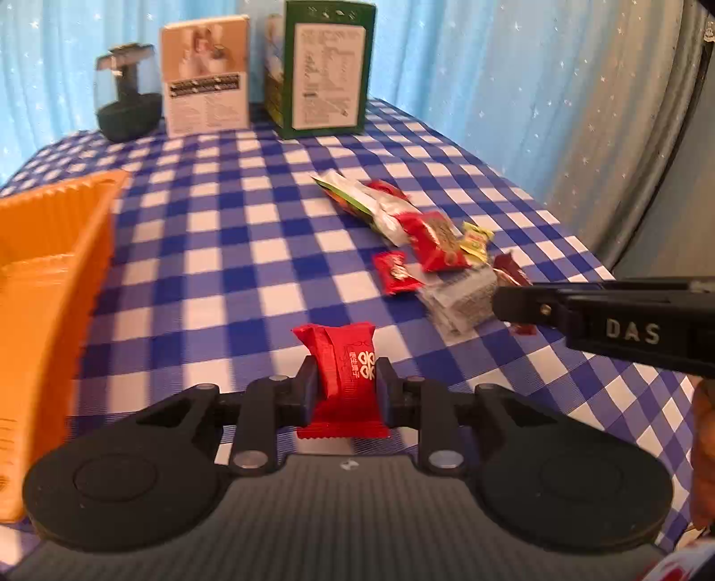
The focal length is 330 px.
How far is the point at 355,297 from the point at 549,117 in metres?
0.891

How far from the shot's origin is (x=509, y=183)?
0.414 meters

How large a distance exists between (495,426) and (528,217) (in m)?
0.351

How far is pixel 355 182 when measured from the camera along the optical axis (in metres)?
0.311

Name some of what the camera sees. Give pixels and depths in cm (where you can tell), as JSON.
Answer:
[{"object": "beige box", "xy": [206, 76], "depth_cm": 38.7}, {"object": "dark glass jar", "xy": [127, 94]}, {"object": "green box", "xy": [329, 67], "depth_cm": 37.3}, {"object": "bright red candy packet", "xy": [344, 380], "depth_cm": 14.0}, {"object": "orange basket", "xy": [49, 277]}]

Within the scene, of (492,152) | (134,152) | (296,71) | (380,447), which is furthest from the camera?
(492,152)

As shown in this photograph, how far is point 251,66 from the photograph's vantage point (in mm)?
500

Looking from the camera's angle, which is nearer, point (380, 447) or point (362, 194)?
point (380, 447)

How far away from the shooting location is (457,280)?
23.3 centimetres

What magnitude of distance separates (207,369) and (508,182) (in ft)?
1.413

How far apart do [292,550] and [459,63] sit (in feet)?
2.846

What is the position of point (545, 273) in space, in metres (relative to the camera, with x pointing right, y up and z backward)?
(0.190, 0.008, -0.281)

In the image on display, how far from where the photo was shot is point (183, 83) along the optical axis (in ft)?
1.258

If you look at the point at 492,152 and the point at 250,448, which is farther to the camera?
the point at 492,152

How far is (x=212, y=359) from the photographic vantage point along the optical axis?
0.190 meters

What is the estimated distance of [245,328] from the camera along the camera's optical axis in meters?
0.210

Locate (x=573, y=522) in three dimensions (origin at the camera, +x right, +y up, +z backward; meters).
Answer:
(0.038, -0.040, -0.035)

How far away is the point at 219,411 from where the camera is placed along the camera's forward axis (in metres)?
0.089
